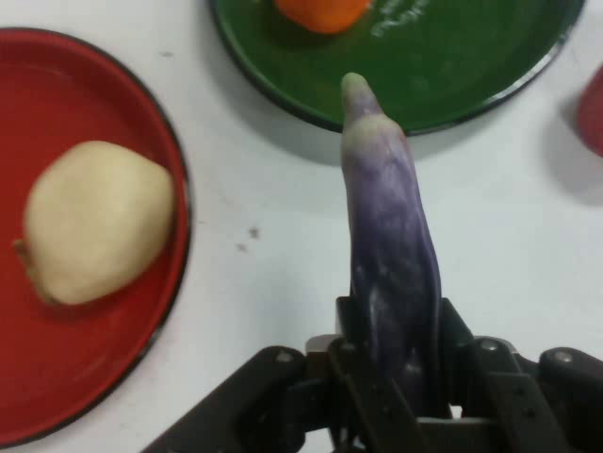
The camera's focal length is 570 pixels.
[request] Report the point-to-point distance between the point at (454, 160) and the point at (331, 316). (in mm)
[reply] about 118 millimetres
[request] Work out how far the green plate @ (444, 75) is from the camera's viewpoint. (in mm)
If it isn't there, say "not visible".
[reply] about 345 millimetres
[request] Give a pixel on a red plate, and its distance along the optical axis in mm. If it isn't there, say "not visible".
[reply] (66, 378), 330 millimetres
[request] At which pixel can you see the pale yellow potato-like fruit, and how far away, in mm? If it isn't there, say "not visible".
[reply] (95, 222), 285 millimetres
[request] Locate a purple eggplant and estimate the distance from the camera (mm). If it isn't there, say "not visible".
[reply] (390, 232), 160 millimetres
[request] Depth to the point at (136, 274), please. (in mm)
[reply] about 314 millimetres
